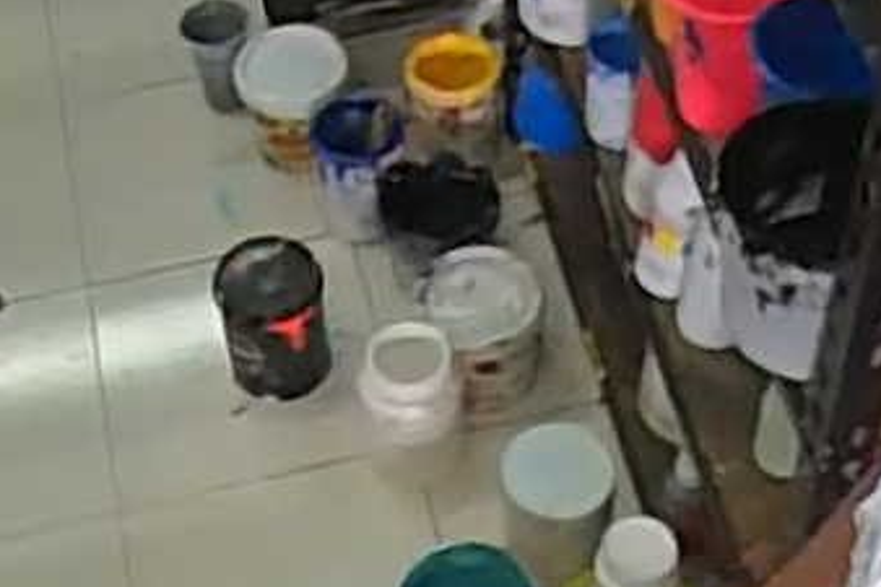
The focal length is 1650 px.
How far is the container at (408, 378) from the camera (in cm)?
157.5
